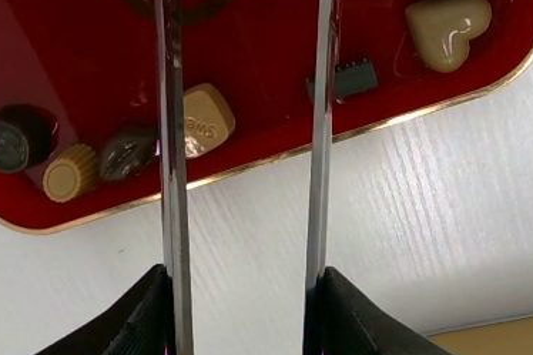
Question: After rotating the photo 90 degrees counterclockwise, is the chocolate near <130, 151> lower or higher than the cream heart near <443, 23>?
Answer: Lower

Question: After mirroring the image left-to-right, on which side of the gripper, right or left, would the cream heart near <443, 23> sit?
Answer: Left

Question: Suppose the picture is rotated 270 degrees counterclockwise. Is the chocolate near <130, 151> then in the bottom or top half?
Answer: Top

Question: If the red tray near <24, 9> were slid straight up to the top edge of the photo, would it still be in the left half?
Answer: Yes

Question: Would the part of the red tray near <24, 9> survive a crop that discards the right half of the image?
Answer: Yes

